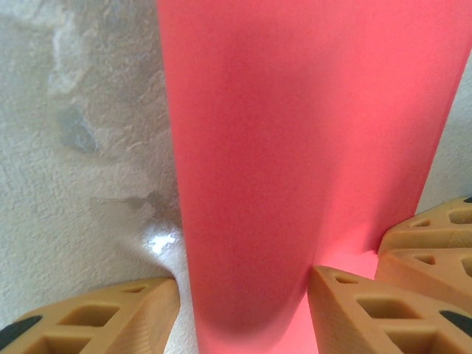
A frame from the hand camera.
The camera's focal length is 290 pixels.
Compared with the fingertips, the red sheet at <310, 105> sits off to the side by 2 cm right.
